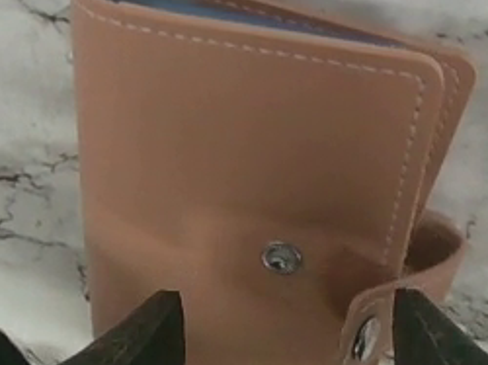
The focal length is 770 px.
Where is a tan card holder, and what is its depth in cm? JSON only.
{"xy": [262, 139], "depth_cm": 14.9}
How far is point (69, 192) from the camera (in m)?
0.193
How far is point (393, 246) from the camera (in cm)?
15.6
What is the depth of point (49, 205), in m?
0.197
